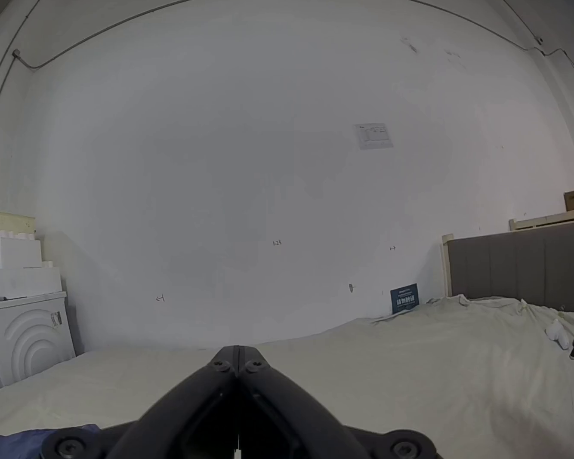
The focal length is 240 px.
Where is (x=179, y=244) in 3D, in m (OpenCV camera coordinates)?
(-0.547, 0.073, 1.158)

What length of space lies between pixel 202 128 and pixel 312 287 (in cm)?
104.1

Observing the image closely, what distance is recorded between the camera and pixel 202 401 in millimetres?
61

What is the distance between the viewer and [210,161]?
1.22 metres

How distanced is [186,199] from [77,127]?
3.544 feet

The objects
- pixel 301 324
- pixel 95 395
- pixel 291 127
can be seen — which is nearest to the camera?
pixel 95 395

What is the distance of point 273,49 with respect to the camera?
53.42 inches

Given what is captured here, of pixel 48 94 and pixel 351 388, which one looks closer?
pixel 351 388

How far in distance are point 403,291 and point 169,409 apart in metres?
1.39

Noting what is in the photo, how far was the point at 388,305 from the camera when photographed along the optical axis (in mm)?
1219

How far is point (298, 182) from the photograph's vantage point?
1.25 metres

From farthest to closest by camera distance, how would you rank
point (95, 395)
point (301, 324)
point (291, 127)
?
point (291, 127), point (301, 324), point (95, 395)

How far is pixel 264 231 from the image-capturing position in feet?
3.96

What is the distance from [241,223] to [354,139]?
31.22 inches

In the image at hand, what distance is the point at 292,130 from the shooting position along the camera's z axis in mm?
1288

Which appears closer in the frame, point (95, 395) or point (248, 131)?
point (95, 395)

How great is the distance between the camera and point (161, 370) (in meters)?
0.74

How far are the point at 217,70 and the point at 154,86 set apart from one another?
1.398 ft

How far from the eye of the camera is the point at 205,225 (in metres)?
1.18

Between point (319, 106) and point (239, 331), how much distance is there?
4.320 ft

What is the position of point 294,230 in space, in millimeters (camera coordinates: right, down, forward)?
(36, 6, 1222)

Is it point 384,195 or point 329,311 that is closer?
point 329,311

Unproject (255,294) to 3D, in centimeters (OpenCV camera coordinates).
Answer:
(-15.0, 32.1, 116.3)
